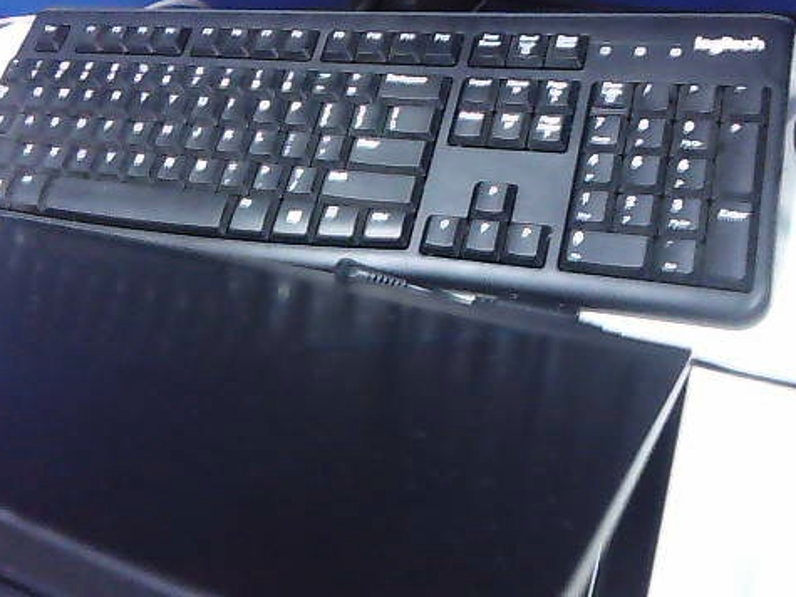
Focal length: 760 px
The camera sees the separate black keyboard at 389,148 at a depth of 37.0cm.
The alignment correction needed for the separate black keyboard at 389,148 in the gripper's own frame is 2.6cm to the left and 7.1cm down.
